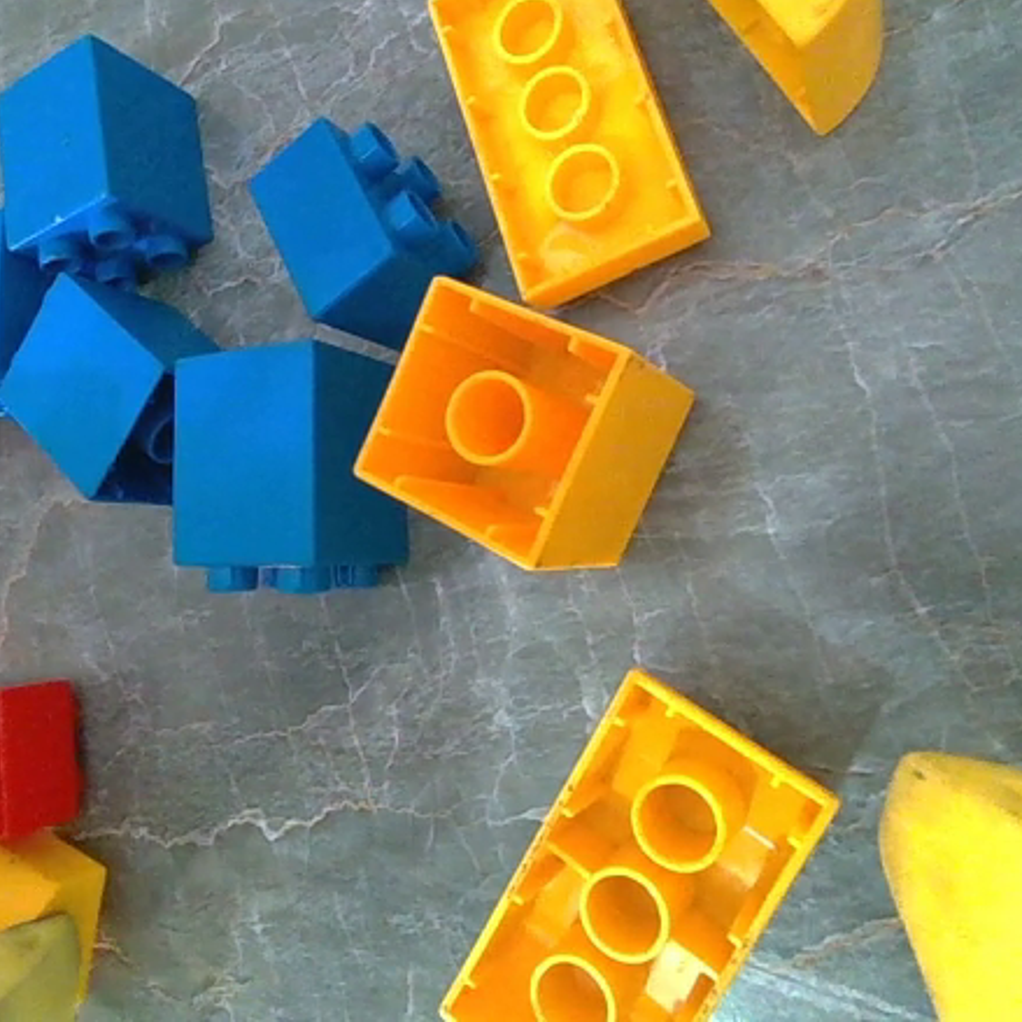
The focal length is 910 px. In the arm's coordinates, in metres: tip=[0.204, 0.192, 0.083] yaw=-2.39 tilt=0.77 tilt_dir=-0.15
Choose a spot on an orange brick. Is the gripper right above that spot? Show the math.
Orange brick: pixel (636, 883)
Going straight down, the gripper lands at: (590, 729)
Gap right in the picture ≈ 0.003 m
Gap up in the picture ≈ -0.023 m
Picture right, in the arm's axes = (cos(yaw), sin(yaw)) = (cos(-2.39), sin(-2.39)) = (-0.731, -0.683)
Picture up, in the arm's axes = (-sin(yaw), cos(yaw)) = (0.683, -0.731)
Move = gap right * picture right + gap up * picture up = 0.003 * (-0.731, -0.683) + (-0.023) * (0.683, -0.731) = (-0.018, 0.015) m
New position = tip + move = (0.204, 0.192) + (-0.018, 0.015) = (0.186, 0.207) m
Length of the move = sqrt((-0.018)^2 + 0.015^2) = 0.023 m
Lined up (within 0.02 m)? 0.023 >= 0.02, so no
